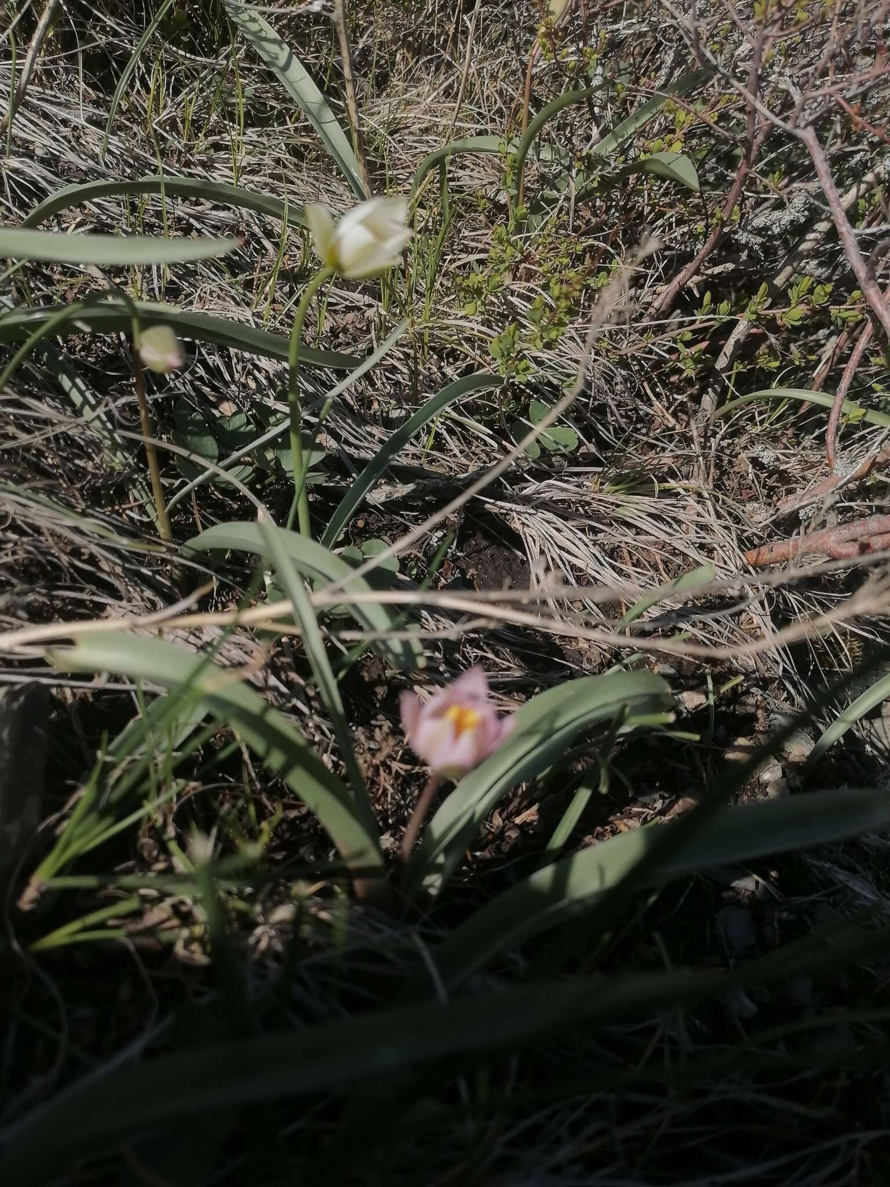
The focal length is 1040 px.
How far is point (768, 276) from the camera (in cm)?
60.4
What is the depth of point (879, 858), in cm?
48.2
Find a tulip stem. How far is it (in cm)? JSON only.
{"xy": [294, 404], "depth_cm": 37.9}
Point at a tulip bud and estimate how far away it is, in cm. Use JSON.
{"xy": [455, 725], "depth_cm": 31.0}
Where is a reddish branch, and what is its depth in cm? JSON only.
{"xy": [843, 393], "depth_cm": 51.3}
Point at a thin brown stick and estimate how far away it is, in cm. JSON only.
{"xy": [522, 445], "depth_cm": 34.9}
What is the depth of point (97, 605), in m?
0.433
